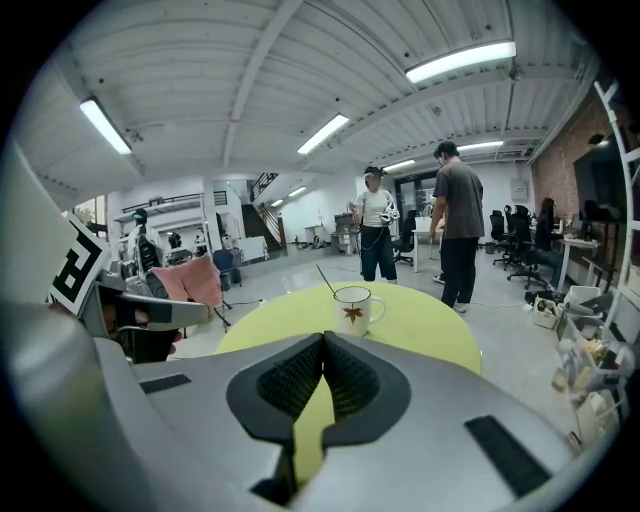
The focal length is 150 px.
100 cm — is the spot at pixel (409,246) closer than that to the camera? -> no
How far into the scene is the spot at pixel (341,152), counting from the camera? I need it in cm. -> I'd estimate 401 cm.
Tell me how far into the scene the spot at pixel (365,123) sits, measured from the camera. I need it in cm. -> I'd estimate 241 cm.
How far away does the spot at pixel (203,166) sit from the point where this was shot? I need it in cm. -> The depth is 286 cm.
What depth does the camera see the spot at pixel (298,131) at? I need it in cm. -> That's 270 cm.
